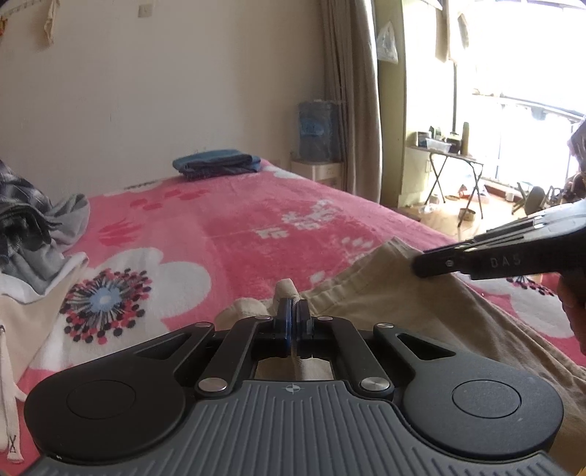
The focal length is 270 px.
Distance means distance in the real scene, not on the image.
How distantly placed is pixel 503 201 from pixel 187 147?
9.067 ft

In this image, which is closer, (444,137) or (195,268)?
(195,268)

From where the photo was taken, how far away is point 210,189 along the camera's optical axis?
62.2 cm

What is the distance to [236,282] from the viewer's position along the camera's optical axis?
28.9cm

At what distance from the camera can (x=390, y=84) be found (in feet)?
5.161

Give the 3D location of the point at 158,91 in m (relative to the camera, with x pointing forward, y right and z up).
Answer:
(1.205, -0.743, 0.817)

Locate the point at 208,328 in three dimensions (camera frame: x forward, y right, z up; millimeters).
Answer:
(88, -30, -30)

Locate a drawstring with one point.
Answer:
(7, 390)

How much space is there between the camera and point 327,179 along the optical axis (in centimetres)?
169.5

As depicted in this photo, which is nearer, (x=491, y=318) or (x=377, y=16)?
(x=491, y=318)

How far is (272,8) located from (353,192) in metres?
1.343

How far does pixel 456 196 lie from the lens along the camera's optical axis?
2.149 metres

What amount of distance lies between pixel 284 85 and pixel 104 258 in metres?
1.601

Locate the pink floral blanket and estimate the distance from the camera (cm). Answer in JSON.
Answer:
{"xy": [238, 227], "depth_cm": 41.4}

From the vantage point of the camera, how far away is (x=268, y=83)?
1.501 metres

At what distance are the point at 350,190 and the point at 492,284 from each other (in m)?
1.507

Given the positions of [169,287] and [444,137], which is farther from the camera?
[444,137]

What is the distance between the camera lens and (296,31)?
142.1cm

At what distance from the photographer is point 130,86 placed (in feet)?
3.621
